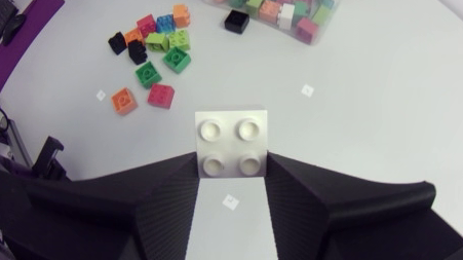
<question>Work out how far the white brick is from the camera's viewpoint.
A: 5 cm B: 3 cm C: 19 cm D: 10 cm</question>
<answer>D: 10 cm</answer>
<question>Would you say the white brick is wider than 1 cm?
A: Yes B: No</question>
<answer>A: Yes</answer>
